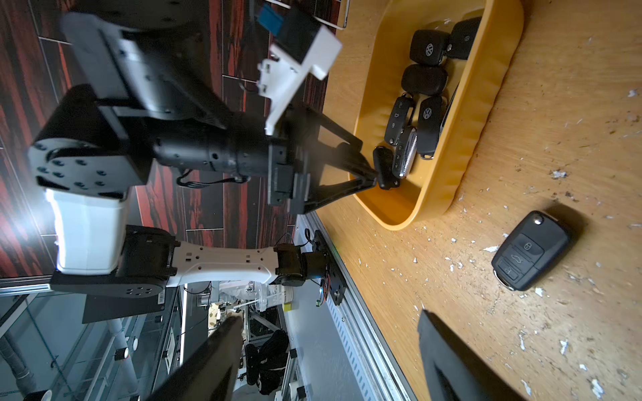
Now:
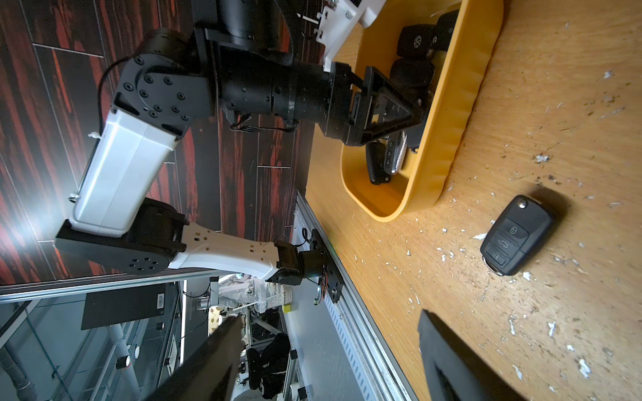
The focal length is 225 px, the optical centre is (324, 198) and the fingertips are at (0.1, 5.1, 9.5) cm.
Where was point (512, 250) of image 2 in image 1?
[526, 266]
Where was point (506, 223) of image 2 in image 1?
[520, 238]
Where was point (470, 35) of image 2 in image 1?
[489, 47]
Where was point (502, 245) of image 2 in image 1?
[515, 260]
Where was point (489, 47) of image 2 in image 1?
[506, 58]
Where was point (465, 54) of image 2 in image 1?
[483, 65]
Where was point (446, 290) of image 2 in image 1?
[453, 301]
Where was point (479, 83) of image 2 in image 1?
[495, 93]
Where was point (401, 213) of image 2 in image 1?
[411, 223]
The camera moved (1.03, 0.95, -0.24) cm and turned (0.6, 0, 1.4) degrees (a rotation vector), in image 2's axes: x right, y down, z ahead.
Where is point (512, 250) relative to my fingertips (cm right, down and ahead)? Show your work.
In image 1: (526, 266)
Lens distortion: small
With the camera's turn undone = (526, 266) rotated by (-0.6, 0, -1.4) degrees = (528, 264)
Shift in x = 528 − 512 = 16 px
Pixels from centre = 528 − 324 = 204 px
Depth = (focal length × move right − pixels from centre × move ahead) ÷ shift = (225 × 1.03 − 204 × (-0.24)) ÷ 16 = (231.75 − (-48.96)) ÷ 16 = 280.71 ÷ 16 = 17.5 cm
Right of the camera ≈ 14.7 cm
Down from the camera ≈ 3.8 cm
From the fingertips = (right, down, depth) − fingertips = (14.7, 3.8, 17.5) − (0.1, 5.1, 9.5) = (14.6, -1.3, 8.0) cm
Between the fingers? no
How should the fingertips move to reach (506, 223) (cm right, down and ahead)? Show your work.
In image 1: (520, 238)
Lens distortion: small
With the camera's turn undone = (520, 238) rotated by (-0.6, 0, -1.4) degrees = (521, 236)
Shift in x = 521 − 506 = 15 px
Pixels from centre = 521 − 324 = 197 px
Depth = (focal length × move right − pixels from centre × move ahead) ÷ shift = (225 × 1.03 − 197 × (-0.24)) ÷ 15 = (231.75 − (-47.28)) ÷ 15 = 279.03 ÷ 15 = 18.6 cm
Right of the camera ≈ 15.1 cm
Down from the camera ≈ 1.9 cm
From the fingertips = (right, down, depth) − fingertips = (15.1, 1.9, 18.6) − (0.1, 5.1, 9.5) = (15.0, -3.2, 9.1) cm
Between the fingers? no
